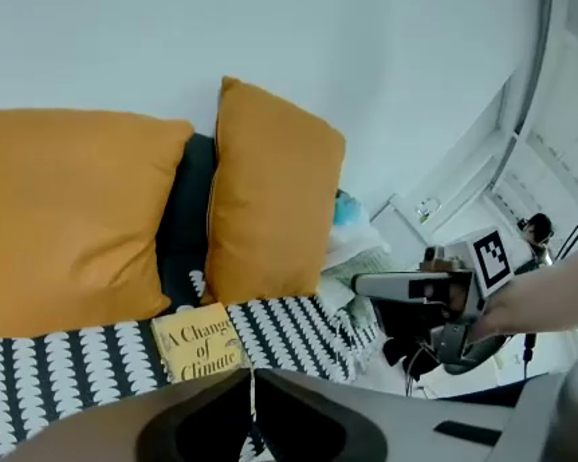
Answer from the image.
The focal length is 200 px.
Q: is the camera less than 50 centimeters away from point (145, 370)
A: yep
Q: Can you tell how far point (317, 102) is from the camera? Use a full sentence.
A: From the viewpoint of this photo, point (317, 102) is 58.1 centimeters away.
Q: Depth reading at point (321, 188)? Use a full sentence.
A: Point (321, 188) sits 55.0 centimeters from the camera.
Q: Would point (145, 295) be farther from the viewpoint than point (404, 143)?
A: nope
Q: Point (118, 107) further away than point (317, 391)?
A: yep
Q: Roughly how far is point (321, 188) from point (145, 370) in the actual scene? Use a full sentence.
A: The actual distance between point (321, 188) and point (145, 370) is close to 57.1 centimeters.
